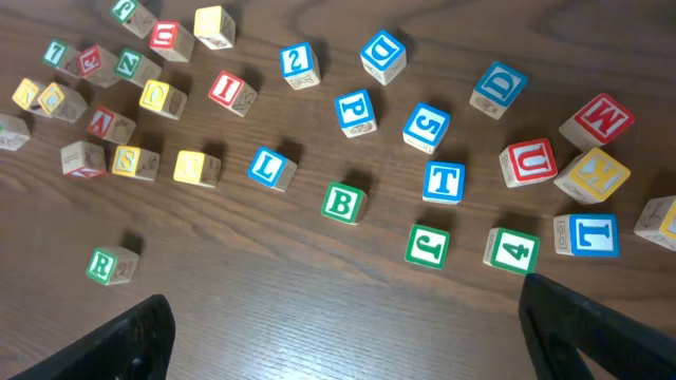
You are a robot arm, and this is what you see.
Operator: Which side of the yellow-faced cube at (198, 167), right or left as the camera sees it, would you poke so that it slides closer to the block at (595, 174)?
Robot: left
Operator: If the block at (595, 174) tows the yellow-faced cube at (198, 167) behind it, which way is the pair heading in the image, left or right?
Robot: right
